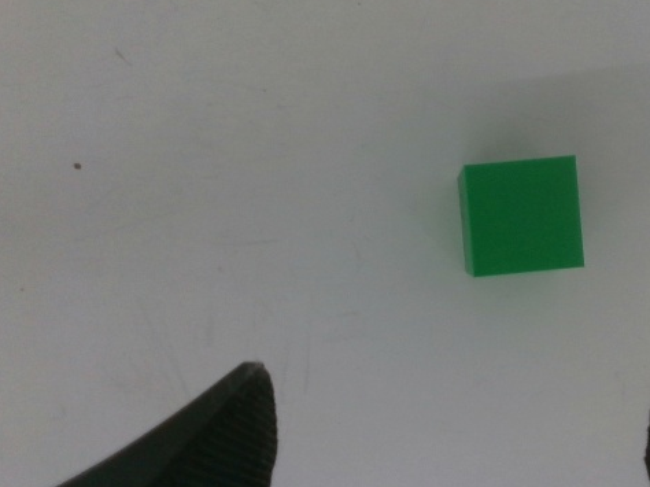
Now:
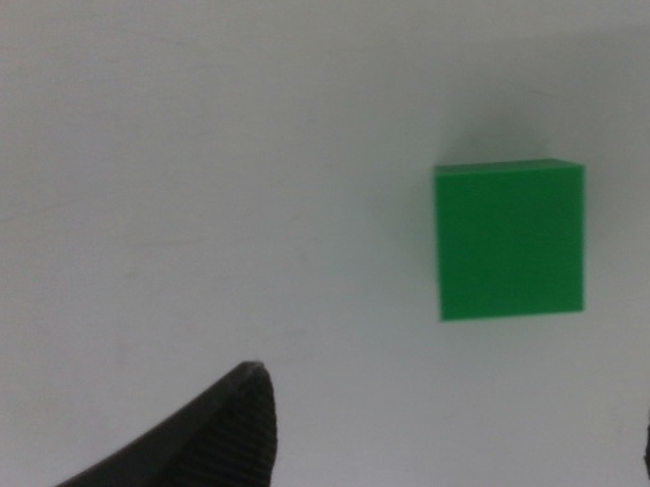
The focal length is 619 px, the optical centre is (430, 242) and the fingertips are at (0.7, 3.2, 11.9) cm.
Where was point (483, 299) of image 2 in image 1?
[505, 258]
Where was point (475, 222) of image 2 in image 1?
[496, 199]
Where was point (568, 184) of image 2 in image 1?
[565, 169]
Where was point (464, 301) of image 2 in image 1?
[490, 259]
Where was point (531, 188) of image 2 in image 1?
[537, 172]
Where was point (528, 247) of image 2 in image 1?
[538, 217]
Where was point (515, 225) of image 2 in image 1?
[527, 200]
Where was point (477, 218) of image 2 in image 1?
[498, 196]
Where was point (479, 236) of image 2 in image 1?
[500, 209]
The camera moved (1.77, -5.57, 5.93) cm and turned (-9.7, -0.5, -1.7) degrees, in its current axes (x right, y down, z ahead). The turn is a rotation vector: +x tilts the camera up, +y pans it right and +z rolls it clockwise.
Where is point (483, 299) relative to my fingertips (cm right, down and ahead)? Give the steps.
Match in image 1: (505, 258)
Lens distortion: small
Corrected for the turn = (505, 258) rotated by (9.7, 0.5, 1.7) degrees = (512, 155)
Disparity in y = 155 - 299 = -144 px
Pixels from centre = 155 - 242 = -87 px
Depth = (focal length * move down - pixels from centre * move ahead) / disparity = (619 * (-5.57) - (-87) * 5.93) / (-144) = (-3447.83 - (-515.91)) / (-144) = -2931.92 / (-144) = 20.4 cm
Right of the camera = (x - centre x) * depth / focal length = (483 - 430) * 20.4 / 619 = 1.7 cm
Down from the camera = (y - centre y) * depth / focal length = (299 - 242) * 20.4 / 619 = 1.9 cm
Offset = (right, down, depth) - fingertips = (1.7, 1.9, 20.4) - (0.7, 3.2, 11.9) = (1.0, -1.3, 8.5) cm
Between the fingers? no
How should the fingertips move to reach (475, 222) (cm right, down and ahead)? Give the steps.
Match in image 1: (496, 199)
Lens distortion: small
Corrected for the turn = (496, 199) rotated by (9.7, 0.5, 1.7) degrees = (506, 93)
Disparity in y = 93 - 222 = -129 px
Pixels from centre = 93 - 242 = -149 px
Depth = (focal length * move down - pixels from centre * move ahead) / disparity = (619 * (-5.57) - (-149) * 5.93) / (-129) = (-3447.83 - (-883.57)) / (-129) = -2564.26 / (-129) = 19.9 cm
Right of the camera = (x - centre x) * depth / focal length = (475 - 430) * 19.9 / 619 = 1.4 cm
Down from the camera = (y - centre y) * depth / focal length = (222 - 242) * 19.9 / 619 = -0.6 cm
Offset = (right, down, depth) - fingertips = (1.4, -0.6, 19.9) - (0.7, 3.2, 11.9) = (0.7, -3.8, 8.0) cm
Between the fingers? no
